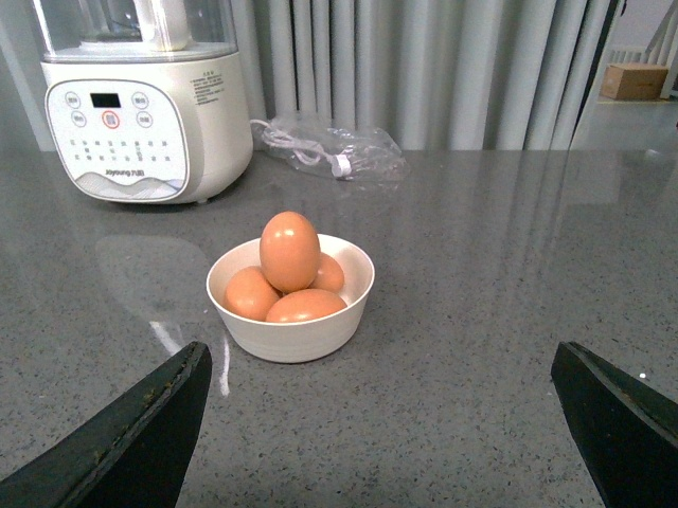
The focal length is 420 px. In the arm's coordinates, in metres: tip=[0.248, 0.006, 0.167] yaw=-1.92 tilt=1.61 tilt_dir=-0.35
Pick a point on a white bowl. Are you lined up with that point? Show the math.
White bowl: at (291, 333)
Where the gripper would land if lowered straight down: below the image
Error right in the image ≈ -0.040 m
Error up in the image ≈ 0.128 m
Image right, in the arm's axes = (cos(yaw), sin(yaw)) = (cos(-1.92), sin(-1.92)) = (-0.342, -0.940)
Image up, in the arm's axes = (-sin(yaw), cos(yaw)) = (0.940, -0.342)
Move = error right × image right + error up × image up = -0.040 × (-0.342, -0.940) + 0.128 × (0.940, -0.342) = (0.134, -0.006) m
New position = tip + move = (0.248, 0.006) + (0.134, -0.006) = (0.382, 0.000) m
Distance to move = √(0.134² + (-0.006)²) = 0.134 m
Lined up (within 0.02 m)? 0.134 ≥ 0.02, so no
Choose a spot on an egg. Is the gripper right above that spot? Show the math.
Egg: at (288, 251)
Where the gripper would land if lowered straight down: below the image
Error right in the image ≈ -0.044 m
Error up in the image ≈ 0.170 m
Image right, in the arm's axes = (cos(yaw), sin(yaw)) = (cos(-1.92), sin(-1.92)) = (-0.342, -0.940)
Image up, in the arm's axes = (-sin(yaw), cos(yaw)) = (0.940, -0.342)
Move = error right × image right + error up × image up = -0.044 × (-0.342, -0.940) + 0.170 × (0.940, -0.342) = (0.175, -0.017) m
New position = tip + move = (0.248, 0.006) + (0.175, -0.017) = (0.423, -0.011) m
Distance to move = √(0.175² + (-0.017)²) = 0.176 m
Lined up (within 0.02 m)? 0.176 ≥ 0.02, so no
